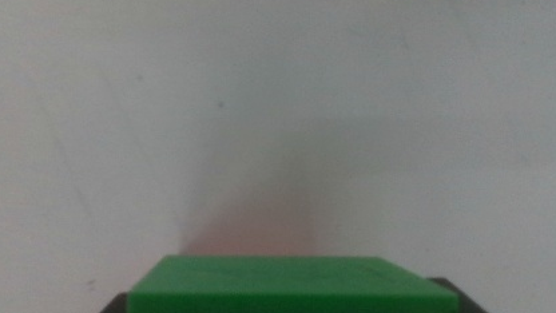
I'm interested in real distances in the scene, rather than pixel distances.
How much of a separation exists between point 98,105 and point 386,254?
0.115 meters

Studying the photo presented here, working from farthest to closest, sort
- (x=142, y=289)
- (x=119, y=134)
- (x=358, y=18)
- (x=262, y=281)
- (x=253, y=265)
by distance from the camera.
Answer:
(x=358, y=18), (x=119, y=134), (x=253, y=265), (x=262, y=281), (x=142, y=289)

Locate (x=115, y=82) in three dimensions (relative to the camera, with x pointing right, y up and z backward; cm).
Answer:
(-5.6, 2.5, -20.8)

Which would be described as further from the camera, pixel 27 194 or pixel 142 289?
pixel 27 194

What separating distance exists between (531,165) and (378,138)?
59 mm

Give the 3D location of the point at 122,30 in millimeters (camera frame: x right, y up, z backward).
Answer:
(-54, 44, -210)

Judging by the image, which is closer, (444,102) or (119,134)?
(119,134)

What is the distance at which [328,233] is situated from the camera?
0.218 m

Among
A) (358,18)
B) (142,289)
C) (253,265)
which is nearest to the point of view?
(142,289)

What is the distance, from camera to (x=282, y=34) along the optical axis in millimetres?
223

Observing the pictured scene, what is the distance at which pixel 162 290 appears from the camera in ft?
0.339

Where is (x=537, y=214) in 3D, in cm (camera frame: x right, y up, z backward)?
(9.7, -2.2, -22.9)

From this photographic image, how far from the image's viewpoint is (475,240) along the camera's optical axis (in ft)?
0.739

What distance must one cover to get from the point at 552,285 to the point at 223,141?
13.2 centimetres

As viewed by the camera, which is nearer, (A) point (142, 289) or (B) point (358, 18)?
(A) point (142, 289)

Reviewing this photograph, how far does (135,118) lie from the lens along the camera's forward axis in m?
0.208

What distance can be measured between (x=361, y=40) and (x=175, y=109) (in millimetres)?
74

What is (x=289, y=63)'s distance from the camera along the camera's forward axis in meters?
0.222

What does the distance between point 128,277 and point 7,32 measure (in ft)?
0.301

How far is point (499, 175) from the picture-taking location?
0.754 ft

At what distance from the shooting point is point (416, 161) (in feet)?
0.745

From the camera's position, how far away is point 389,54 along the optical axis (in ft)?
0.754

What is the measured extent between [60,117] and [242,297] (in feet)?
0.406
